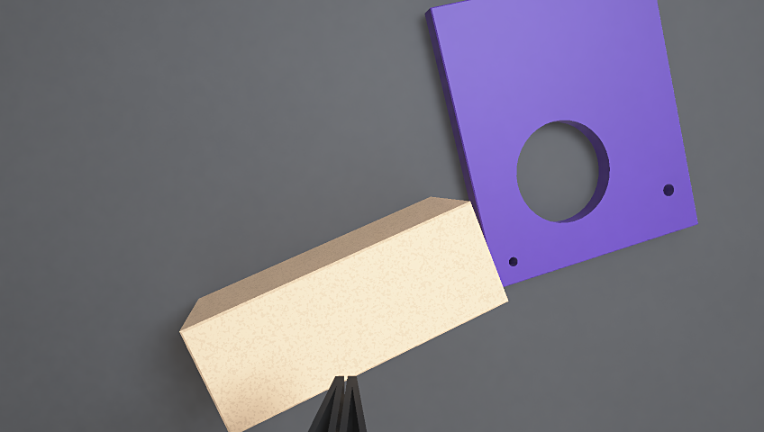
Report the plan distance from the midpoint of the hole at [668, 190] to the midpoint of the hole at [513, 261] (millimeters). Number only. 86
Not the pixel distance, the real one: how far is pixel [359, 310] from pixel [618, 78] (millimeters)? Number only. 164
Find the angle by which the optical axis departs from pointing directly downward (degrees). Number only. 13
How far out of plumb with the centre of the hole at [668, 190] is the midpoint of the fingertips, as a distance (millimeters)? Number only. 178
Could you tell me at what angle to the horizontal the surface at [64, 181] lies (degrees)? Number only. 0
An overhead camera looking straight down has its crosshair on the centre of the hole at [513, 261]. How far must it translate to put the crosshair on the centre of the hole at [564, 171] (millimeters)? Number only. 48
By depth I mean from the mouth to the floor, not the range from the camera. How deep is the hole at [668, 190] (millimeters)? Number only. 6
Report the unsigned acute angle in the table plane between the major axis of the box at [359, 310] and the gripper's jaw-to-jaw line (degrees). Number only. 22
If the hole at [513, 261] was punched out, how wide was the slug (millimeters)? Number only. 4
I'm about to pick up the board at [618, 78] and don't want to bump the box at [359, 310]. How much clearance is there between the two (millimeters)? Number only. 12
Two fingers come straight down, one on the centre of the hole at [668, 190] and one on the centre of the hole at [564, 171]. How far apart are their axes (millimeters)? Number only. 57
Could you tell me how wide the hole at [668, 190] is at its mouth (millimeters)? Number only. 6
